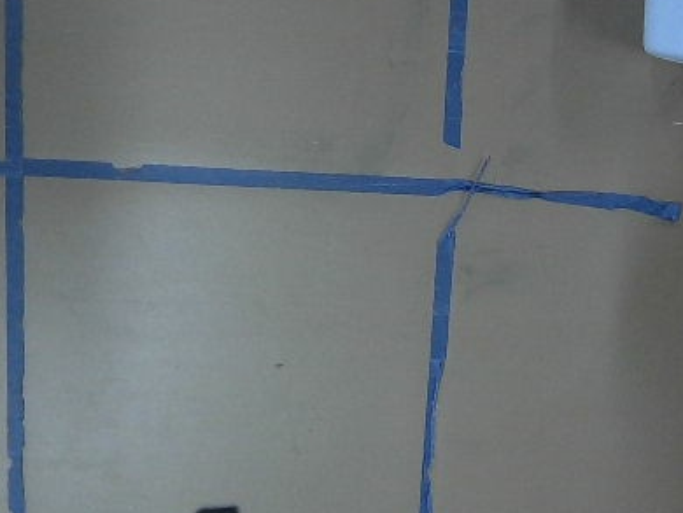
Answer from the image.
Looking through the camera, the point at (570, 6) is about 17.2 in away.
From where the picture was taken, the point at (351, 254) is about 18.4 in away.
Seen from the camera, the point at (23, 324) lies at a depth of 19.1 in.
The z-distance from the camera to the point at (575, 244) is 18.0 in.
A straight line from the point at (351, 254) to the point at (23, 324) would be 7.5 in long.
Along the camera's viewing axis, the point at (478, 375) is 18.6 in out.
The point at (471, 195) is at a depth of 18.0 in.
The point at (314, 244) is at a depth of 18.4 in.
